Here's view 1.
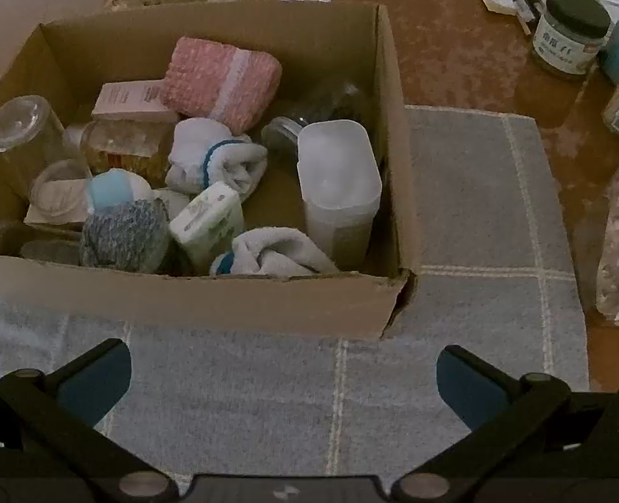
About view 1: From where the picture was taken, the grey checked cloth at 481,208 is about 35.1 cm away.
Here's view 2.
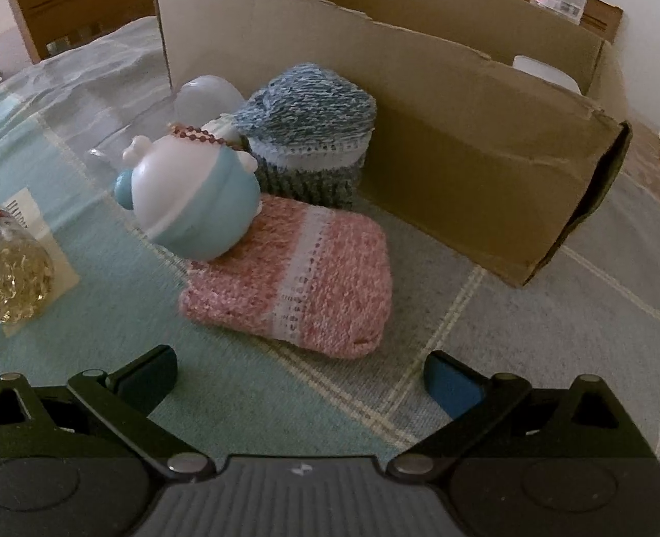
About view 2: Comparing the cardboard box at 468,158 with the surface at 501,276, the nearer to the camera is the cardboard box at 468,158.
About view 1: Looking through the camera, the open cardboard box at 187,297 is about 24.2 cm away.
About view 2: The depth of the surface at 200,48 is 20.5 cm.
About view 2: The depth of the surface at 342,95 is 13.9 cm.
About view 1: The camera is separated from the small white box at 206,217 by 27.5 cm.
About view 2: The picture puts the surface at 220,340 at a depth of 15.5 cm.
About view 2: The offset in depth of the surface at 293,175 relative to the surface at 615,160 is 4.9 cm.
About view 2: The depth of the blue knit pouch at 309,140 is 14.7 cm.
